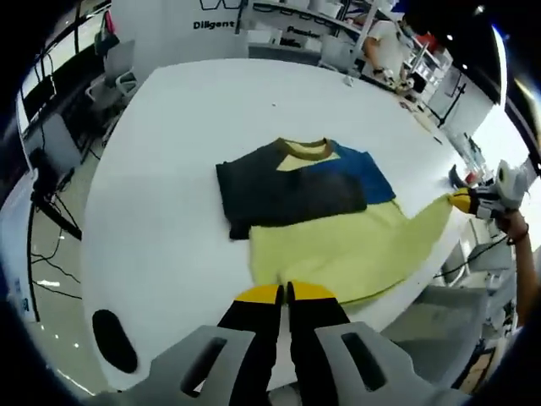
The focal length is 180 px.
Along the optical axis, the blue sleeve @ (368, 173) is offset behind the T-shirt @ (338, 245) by 11 centimetres.
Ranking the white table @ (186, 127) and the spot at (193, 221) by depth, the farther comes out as the white table @ (186, 127).
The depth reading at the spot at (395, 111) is 79 centimetres.
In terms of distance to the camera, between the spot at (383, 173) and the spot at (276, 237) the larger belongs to the spot at (383, 173).
